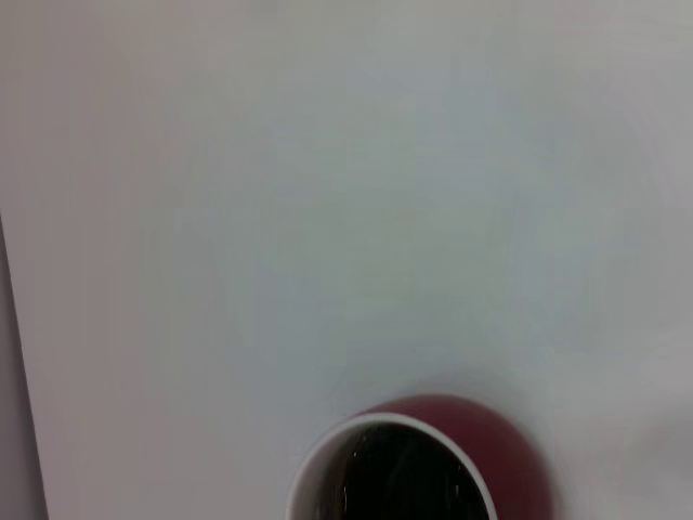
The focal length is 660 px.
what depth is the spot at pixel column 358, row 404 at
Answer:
32.9 centimetres.
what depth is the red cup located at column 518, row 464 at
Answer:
29.0 centimetres.
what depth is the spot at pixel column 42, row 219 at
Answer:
45.6 centimetres.
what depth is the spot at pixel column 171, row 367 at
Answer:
38.5 centimetres.
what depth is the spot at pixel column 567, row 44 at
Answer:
31.3 centimetres.
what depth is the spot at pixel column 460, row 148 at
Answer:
32.8 centimetres.
